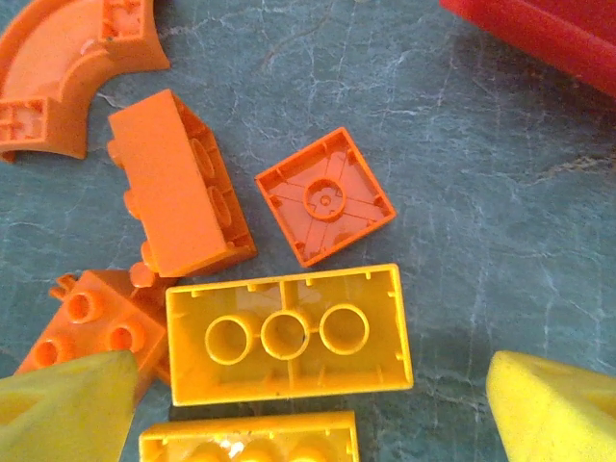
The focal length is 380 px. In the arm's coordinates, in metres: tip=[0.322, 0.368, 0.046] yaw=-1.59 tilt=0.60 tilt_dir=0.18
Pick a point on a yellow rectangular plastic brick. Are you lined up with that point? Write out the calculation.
Yellow rectangular plastic brick: at (288, 332)
Where the gripper would land if lowered vertically: (317, 361)
Gap right in the picture: about -0.008 m
Gap up in the picture: about 0.007 m
Picture right, in the arm's axes = (cos(yaw), sin(yaw)) = (cos(-1.59), sin(-1.59)) = (-0.019, -1.000)
Picture up, in the arm's axes = (-sin(yaw), cos(yaw)) = (1.000, -0.019)
Move = gap right * picture right + gap up * picture up = -0.008 * (-0.019, -1.000) + 0.007 * (1.000, -0.019) = (0.007, 0.008) m
Target = tip + move = (0.322, 0.368) + (0.007, 0.008) = (0.329, 0.376) m
Distance to move = sqrt(0.007^2 + 0.008^2) = 0.011 m
Lined up (within 0.02 m)? 0.011 < 0.02, so yes
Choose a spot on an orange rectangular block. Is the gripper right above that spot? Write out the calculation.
Orange rectangular block: at (177, 197)
Where the gripper would land if lowered vertically: (317, 361)
Gap right in the picture: about -0.036 m
Gap up in the picture: about 0.043 m
Picture right, in the arm's axes = (cos(yaw), sin(yaw)) = (cos(-1.59), sin(-1.59)) = (-0.019, -1.000)
Picture up, in the arm's axes = (-sin(yaw), cos(yaw)) = (1.000, -0.019)
Move = gap right * picture right + gap up * picture up = -0.036 * (-0.019, -1.000) + 0.043 * (1.000, -0.019) = (0.044, 0.035) m
Target = tip + move = (0.322, 0.368) + (0.044, 0.035) = (0.366, 0.403) m
Distance to move = sqrt(0.044^2 + 0.035^2) = 0.056 m
Lined up (within 0.02 m)? 0.056 >= 0.02, so no
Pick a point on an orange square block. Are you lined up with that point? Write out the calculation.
Orange square block: at (325, 197)
Where the gripper would land if lowered vertically: (317, 361)
Gap right in the picture: about 0.001 m
Gap up in the picture: about 0.047 m
Picture right, in the arm's axes = (cos(yaw), sin(yaw)) = (cos(-1.59), sin(-1.59)) = (-0.019, -1.000)
Picture up, in the arm's axes = (-sin(yaw), cos(yaw)) = (1.000, -0.019)
Move = gap right * picture right + gap up * picture up = 0.001 * (-0.019, -1.000) + 0.047 * (1.000, -0.019) = (0.047, -0.002) m
Target = tip + move = (0.322, 0.368) + (0.047, -0.002) = (0.369, 0.366) m
Distance to move = sqrt(0.047^2 + (-0.002)^2) = 0.047 m
Lined up (within 0.02 m)? 0.047 >= 0.02, so no
